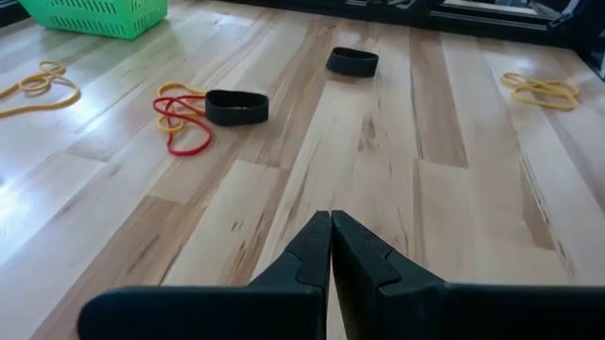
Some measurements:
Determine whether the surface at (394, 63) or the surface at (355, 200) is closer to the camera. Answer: Going with the surface at (355, 200).
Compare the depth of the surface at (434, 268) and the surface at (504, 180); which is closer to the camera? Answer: The surface at (434, 268) is the nearer one.
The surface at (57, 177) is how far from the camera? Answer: Its depth is about 8.2 inches.
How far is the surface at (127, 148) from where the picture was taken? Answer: About 9.2 inches from the camera.
